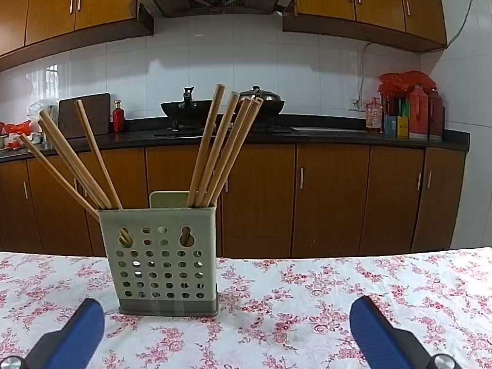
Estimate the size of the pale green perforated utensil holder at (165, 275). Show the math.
True size ≈ 15.5 cm
Edge pixels: (156, 191), (159, 314)
Size in pixels = √((159 - 156)² + (314 - 191)²) = 123 px
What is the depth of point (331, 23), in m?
1.464
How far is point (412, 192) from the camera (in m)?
1.504
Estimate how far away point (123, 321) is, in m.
0.343
